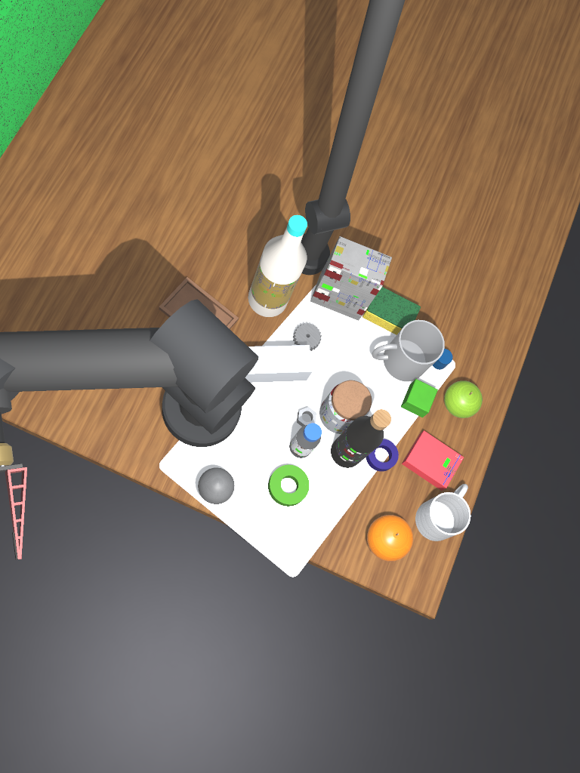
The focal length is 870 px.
I want to know how far the bottle at [305, 440] is from the camera. Give it in m. Digits only.
1.48

I want to know how far the cylinder at [443, 360] is from the camera. Give it in m. Digits only.
1.64

I want to know how far the box at [350, 278] is from the camera. Give it in m. Digits only.
1.53

I want to know how far the sponge at [391, 311] is from the camera. Give it in m. Digits only.
1.65

I want to know how far point [210, 478] is from the camera. Give it in m. Digits only.
1.47

